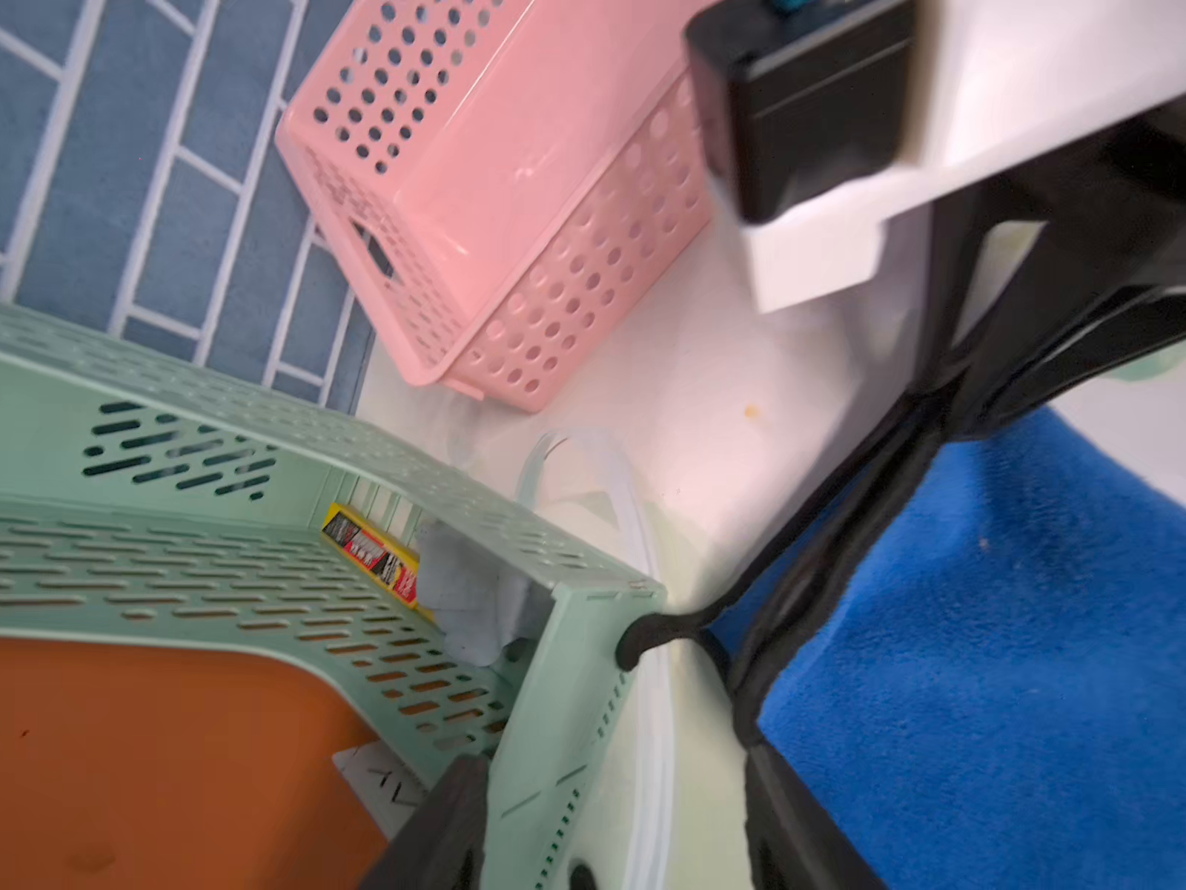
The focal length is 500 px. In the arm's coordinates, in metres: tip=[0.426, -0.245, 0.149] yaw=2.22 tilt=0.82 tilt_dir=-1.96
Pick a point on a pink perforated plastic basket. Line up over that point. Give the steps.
Pink perforated plastic basket: at (491, 143)
Where the gripper would land: (759, 662)
Error right in the image ≈ -0.163 m
Error up in the image ≈ 0.301 m
Image right, in the arm's axes = (cos(yaw), sin(yaw)) = (cos(2.22), sin(2.22)) = (-0.605, 0.797)
Image up, in the arm's axes = (-sin(yaw), cos(yaw)) = (-0.797, -0.605)
Move = error right * image right + error up * image up = -0.163 * (-0.605, 0.797) + 0.301 * (-0.797, -0.605) = (-0.141, -0.312) m
New position = tip + move = (0.426, -0.245) + (-0.141, -0.312) = (0.285, -0.557) m
Distance to move = sqrt((-0.141)^2 + (-0.312)^2) = 0.342 m
Lined up before moving (within 0.02 m)? 0.342 >= 0.02, so no
